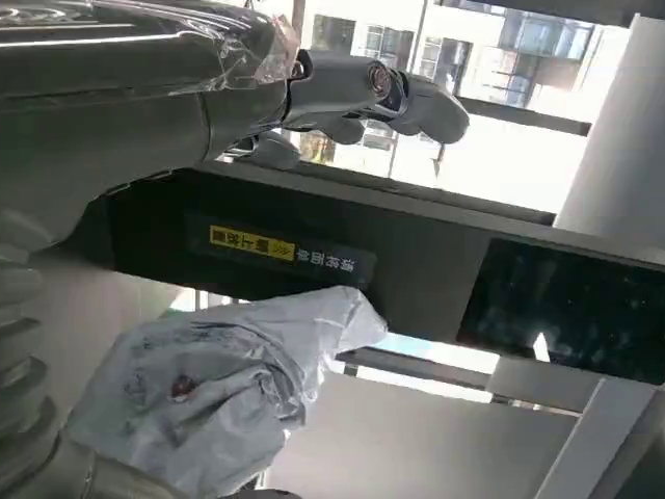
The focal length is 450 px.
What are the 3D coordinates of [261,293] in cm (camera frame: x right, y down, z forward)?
(-8.1, 5.1, 51.5)

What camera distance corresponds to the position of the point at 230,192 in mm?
468

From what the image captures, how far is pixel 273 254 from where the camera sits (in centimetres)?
48.9

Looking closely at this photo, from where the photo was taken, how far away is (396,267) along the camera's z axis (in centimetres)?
46.9

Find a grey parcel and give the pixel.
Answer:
[212, 389]

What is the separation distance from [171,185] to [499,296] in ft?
1.199

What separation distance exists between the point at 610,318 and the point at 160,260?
495 mm

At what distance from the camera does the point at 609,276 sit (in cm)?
42.4

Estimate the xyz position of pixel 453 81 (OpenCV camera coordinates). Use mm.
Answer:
(726, -1006, 2634)

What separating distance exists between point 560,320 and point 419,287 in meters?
0.152

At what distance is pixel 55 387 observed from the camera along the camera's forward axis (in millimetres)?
463

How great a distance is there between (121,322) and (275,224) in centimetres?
26.9

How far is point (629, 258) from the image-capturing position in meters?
0.412

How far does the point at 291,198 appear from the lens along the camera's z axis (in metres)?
0.457

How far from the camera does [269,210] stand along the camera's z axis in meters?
0.467
